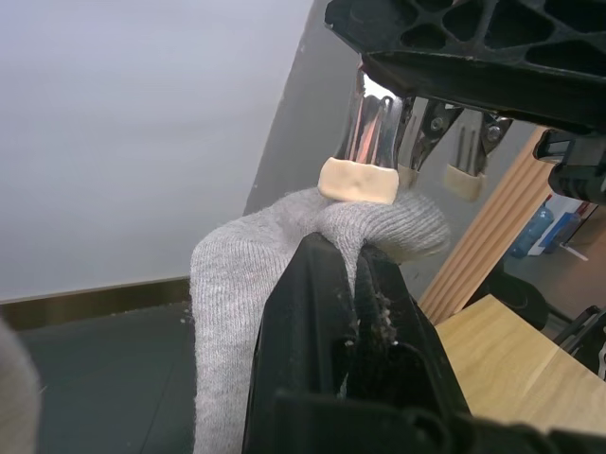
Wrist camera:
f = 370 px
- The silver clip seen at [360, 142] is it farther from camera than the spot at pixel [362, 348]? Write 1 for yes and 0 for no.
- 1
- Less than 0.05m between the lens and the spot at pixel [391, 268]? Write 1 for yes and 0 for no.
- 0
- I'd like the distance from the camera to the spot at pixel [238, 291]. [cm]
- Estimated at 9.6cm.
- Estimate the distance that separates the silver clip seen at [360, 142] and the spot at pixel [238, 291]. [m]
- They're about 0.049m apart.
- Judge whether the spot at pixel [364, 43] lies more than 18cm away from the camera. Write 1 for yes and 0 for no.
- 0
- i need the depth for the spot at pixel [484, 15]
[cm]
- I'd say 6.9cm.
